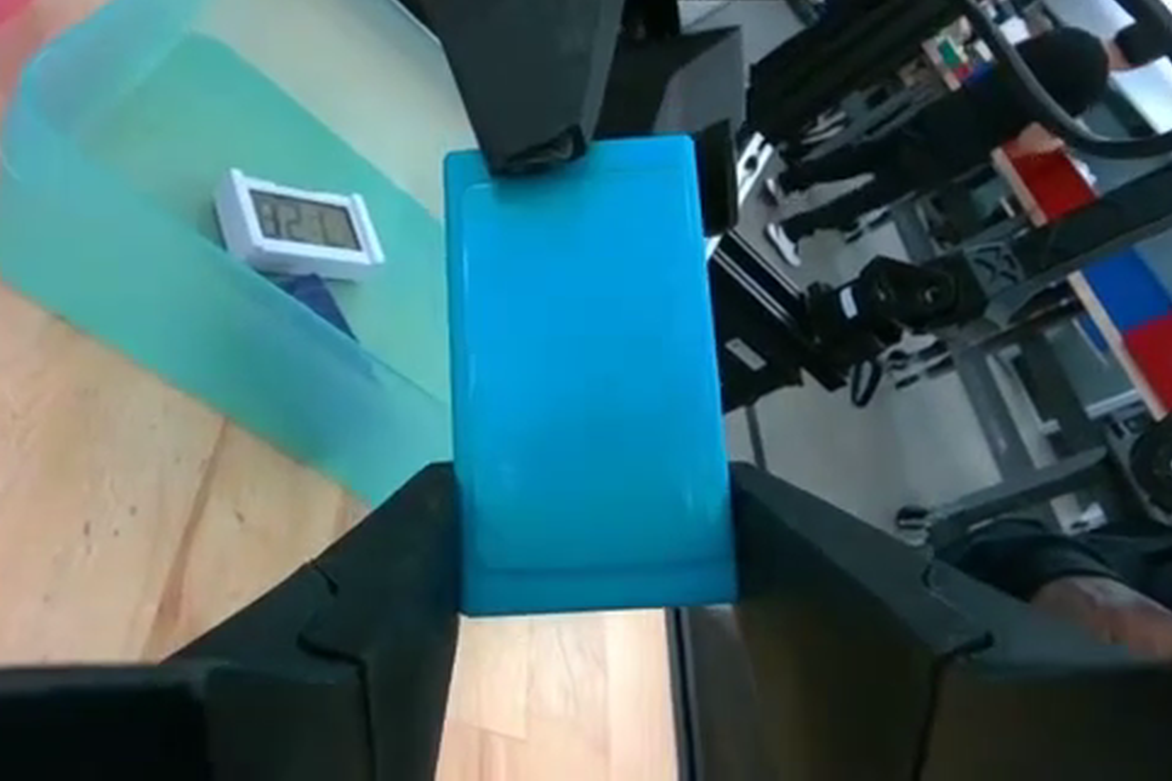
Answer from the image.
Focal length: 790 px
So the gripper opens to 7 centimetres. Is the blue block @ (590, 457) too wide for it? Write 1 for yes and 0 for no.
Answer:
0
Does the blue block @ (590, 457) lie closer to the camera than the white label @ (746, 355), or farther from it?
Answer:
closer
